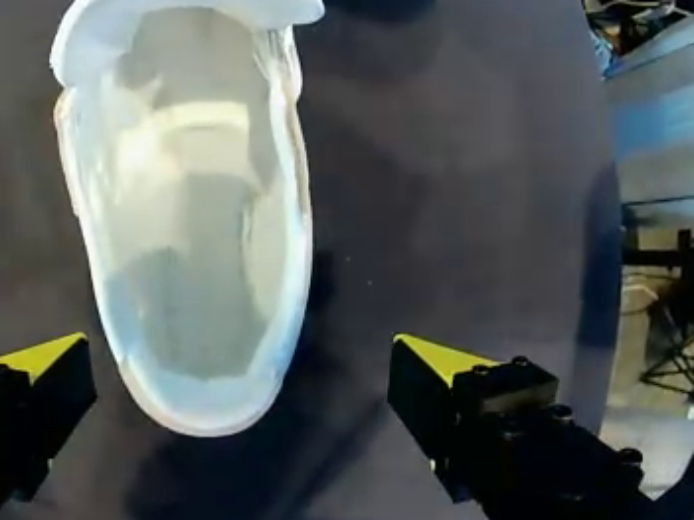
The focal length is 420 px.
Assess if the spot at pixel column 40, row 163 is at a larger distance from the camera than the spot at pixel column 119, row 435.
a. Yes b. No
b
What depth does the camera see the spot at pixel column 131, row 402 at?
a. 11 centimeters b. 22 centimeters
b
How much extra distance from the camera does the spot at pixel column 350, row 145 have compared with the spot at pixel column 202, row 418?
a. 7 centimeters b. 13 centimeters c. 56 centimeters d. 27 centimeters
b
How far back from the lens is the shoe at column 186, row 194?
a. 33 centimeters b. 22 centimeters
b
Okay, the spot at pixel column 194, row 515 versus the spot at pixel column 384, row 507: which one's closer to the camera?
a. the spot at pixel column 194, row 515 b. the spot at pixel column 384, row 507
a
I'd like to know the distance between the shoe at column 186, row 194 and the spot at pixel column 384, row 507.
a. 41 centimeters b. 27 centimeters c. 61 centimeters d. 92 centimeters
b
